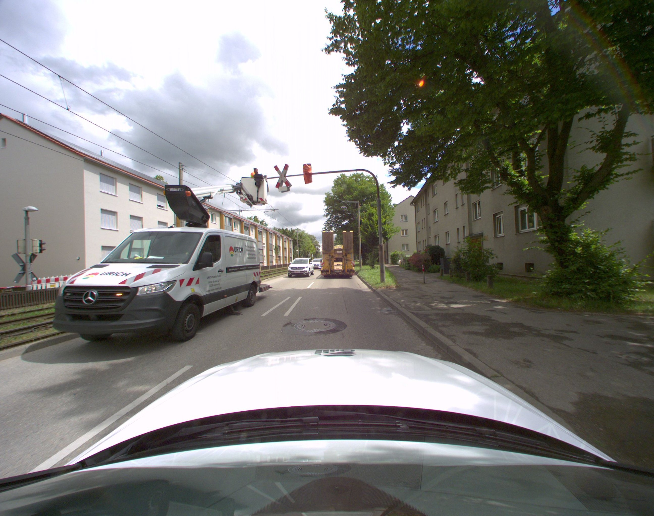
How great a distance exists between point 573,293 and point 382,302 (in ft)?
16.1

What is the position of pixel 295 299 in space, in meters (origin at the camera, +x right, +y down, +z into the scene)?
(-1.32, 1.57, 8.99)

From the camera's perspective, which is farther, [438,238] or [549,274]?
[438,238]

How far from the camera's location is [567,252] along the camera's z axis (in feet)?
21.1

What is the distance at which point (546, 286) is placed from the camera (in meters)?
6.88

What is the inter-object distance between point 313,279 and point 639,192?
15.2 metres

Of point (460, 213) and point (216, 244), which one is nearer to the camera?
point (216, 244)

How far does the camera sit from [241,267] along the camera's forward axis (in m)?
6.88

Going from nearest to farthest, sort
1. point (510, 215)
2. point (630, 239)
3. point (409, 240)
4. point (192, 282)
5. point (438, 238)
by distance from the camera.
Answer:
point (192, 282), point (630, 239), point (510, 215), point (438, 238), point (409, 240)

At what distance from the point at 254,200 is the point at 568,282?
12.2 m

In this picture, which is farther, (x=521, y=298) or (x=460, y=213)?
(x=460, y=213)

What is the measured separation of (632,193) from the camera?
26.3 ft

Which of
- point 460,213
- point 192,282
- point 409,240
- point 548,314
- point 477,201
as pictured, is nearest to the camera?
point 192,282

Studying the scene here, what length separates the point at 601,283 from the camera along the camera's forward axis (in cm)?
576

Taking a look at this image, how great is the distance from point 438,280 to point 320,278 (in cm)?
872

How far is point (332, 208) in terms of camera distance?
42.8 m

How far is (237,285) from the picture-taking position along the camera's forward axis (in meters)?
6.73

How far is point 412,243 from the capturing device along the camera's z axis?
43687 mm

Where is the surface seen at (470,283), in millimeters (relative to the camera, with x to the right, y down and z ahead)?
(5727, 1085, 10068)

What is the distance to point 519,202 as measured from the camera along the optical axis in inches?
284

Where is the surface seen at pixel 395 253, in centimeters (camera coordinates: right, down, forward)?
(996, -44, 3797)

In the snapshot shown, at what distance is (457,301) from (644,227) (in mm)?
6862

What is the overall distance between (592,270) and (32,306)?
1804 cm
